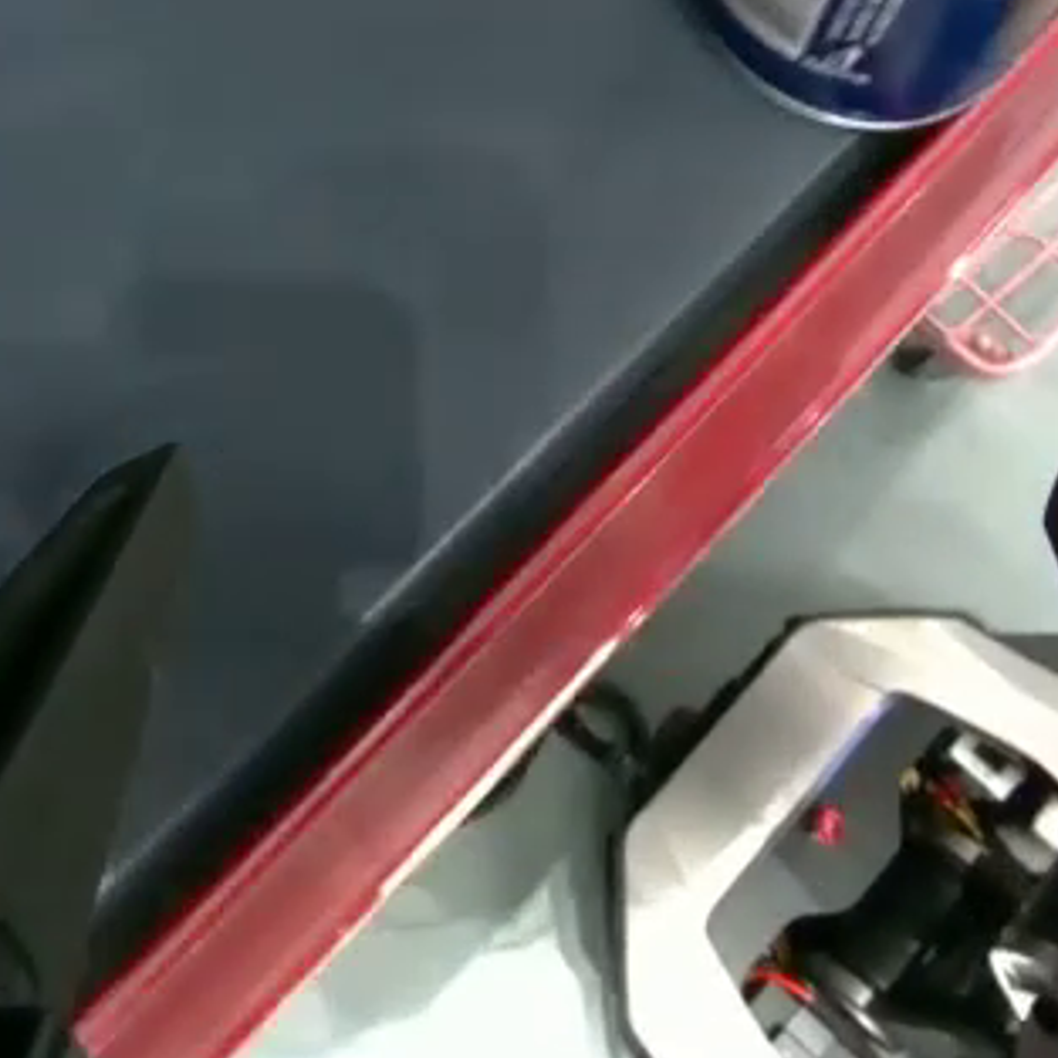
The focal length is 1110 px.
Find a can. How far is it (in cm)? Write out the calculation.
Position in the image: (873, 8)
Edge pixels: (708, 20), (1046, 20)
Size in the image = 1046 - 708 = 338 px
Actual size: about 5.4 cm
Distance = focal length * actual size / size in the image = 1110 * 5.4 / 338 = 17.7 cm
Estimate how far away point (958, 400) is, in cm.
123.7
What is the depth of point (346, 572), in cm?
16.9
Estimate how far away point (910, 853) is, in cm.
94.8
